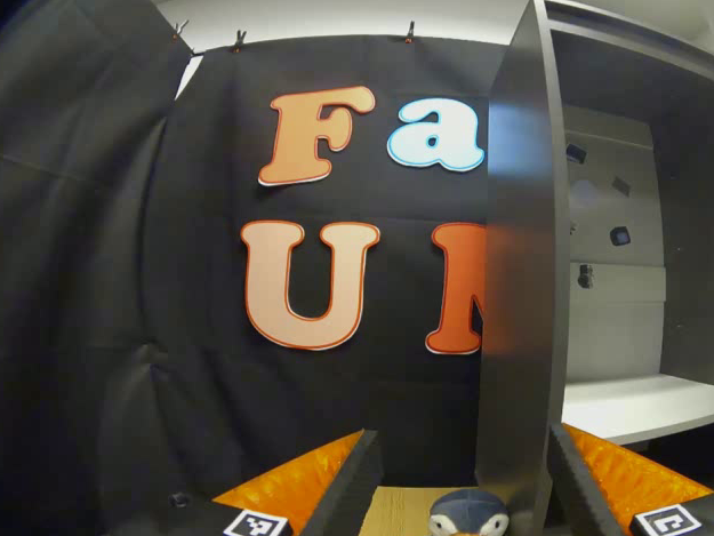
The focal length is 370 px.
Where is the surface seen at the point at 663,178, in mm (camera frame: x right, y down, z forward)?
(600, -214, 513)

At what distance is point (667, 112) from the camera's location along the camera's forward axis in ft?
1.49

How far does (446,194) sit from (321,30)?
0.77 metres

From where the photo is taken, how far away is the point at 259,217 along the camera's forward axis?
0.82 m

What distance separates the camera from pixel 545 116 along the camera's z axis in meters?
0.30

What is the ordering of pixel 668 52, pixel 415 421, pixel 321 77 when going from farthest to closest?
pixel 321 77
pixel 415 421
pixel 668 52

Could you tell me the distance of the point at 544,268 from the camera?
0.31 meters

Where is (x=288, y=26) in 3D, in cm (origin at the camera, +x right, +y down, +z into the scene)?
(-29.9, -87.9, 93.8)

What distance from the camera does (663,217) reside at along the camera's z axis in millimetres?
519

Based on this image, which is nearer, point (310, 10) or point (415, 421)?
point (415, 421)

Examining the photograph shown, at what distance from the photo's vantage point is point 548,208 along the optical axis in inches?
11.82

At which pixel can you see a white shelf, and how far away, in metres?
(656, 406), 0.317 metres

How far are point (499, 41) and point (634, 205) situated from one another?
2.377 feet

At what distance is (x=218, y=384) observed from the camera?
808mm

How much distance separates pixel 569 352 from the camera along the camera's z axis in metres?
0.54

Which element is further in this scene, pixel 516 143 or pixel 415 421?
pixel 415 421

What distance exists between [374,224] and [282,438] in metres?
0.60

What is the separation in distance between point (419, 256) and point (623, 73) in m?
0.56
